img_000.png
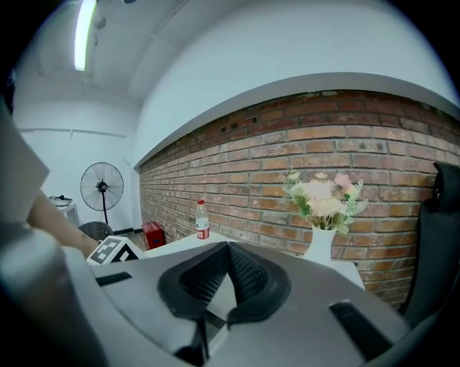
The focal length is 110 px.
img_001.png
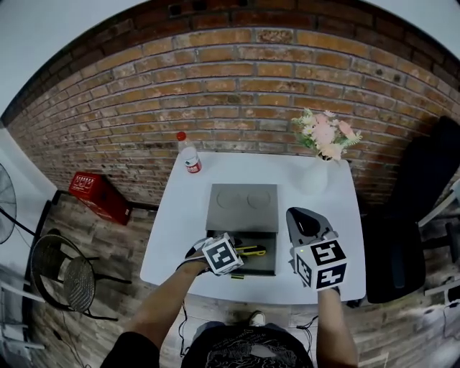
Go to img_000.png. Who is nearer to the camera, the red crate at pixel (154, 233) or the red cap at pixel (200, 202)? red cap
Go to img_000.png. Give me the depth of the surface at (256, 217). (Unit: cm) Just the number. 47.1
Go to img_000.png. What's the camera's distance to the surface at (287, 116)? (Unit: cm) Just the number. 38.3
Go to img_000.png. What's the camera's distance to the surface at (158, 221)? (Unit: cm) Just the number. 116.8
